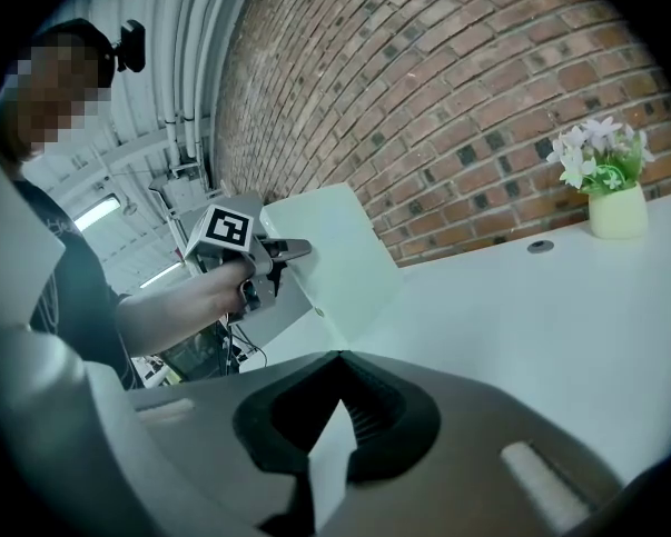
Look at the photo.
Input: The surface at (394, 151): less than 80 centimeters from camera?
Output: Yes.
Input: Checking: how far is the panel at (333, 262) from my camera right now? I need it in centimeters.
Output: 35.2 centimeters.
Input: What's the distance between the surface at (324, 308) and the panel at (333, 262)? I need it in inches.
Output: 3.8 inches.
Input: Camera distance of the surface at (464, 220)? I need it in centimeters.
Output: 37.9 centimeters.
